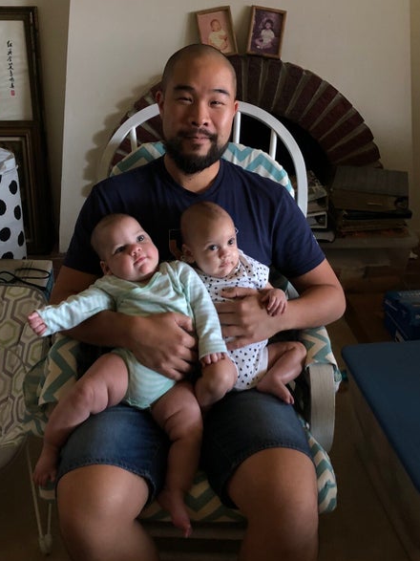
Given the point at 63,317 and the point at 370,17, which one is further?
the point at 370,17

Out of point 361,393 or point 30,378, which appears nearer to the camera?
point 30,378

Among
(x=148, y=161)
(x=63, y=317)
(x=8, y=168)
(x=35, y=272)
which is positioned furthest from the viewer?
(x=8, y=168)

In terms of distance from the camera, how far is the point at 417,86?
9.43 ft

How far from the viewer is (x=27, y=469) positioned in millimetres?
1805

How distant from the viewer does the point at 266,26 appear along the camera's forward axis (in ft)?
8.11

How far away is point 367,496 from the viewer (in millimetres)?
1720

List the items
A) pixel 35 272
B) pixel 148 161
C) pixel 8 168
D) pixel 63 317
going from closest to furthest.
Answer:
pixel 63 317
pixel 148 161
pixel 35 272
pixel 8 168

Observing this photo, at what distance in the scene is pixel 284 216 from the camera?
1416 millimetres

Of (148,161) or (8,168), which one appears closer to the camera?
(148,161)

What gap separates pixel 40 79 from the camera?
8.81 ft

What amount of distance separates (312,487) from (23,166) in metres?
2.18

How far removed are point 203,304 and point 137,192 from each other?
1.10ft

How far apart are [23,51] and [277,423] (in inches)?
85.5

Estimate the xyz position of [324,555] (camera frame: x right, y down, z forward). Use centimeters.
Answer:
(30, 71, 154)

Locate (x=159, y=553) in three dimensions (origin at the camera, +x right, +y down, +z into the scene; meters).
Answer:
(-0.12, 0.65, 1.41)

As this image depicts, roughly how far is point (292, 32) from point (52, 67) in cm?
109

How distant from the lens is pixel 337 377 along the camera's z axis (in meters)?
1.31

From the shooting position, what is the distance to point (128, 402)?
1.27m

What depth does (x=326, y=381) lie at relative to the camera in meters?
1.28

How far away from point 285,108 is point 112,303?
61.8 inches

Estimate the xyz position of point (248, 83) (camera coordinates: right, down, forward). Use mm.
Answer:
(165, -841, 2521)

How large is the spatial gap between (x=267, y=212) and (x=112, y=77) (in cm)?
140
